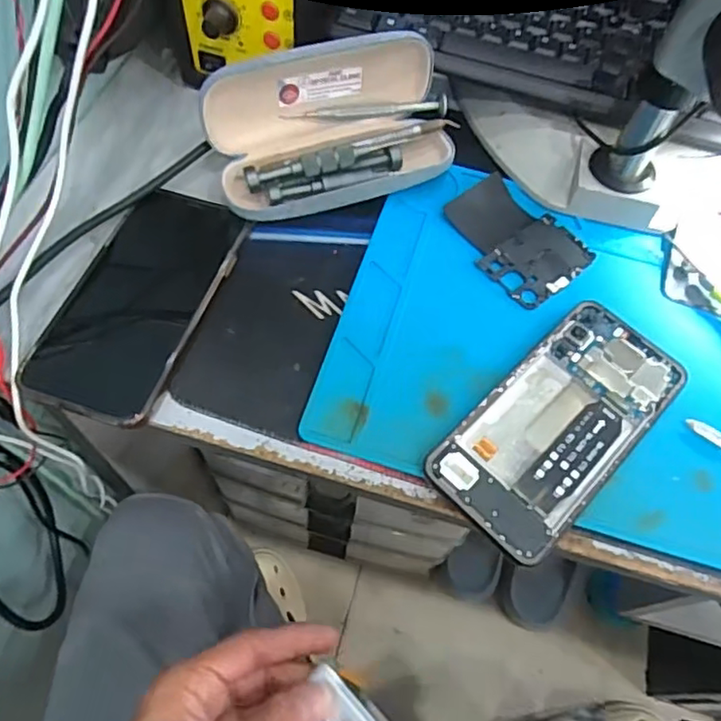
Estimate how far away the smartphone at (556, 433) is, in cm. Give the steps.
Edge pixels: (632, 330), (474, 523)
Real size across the line of sight: about 14.0 cm
Size in pixels = sqrt((632 - 474)^2 + (523 - 330)^2) = 249 px
Focal length: about 610 px
Distance = focal length * real size / size in pixels = 610 * 14.0 / 249 = 34.3 cm
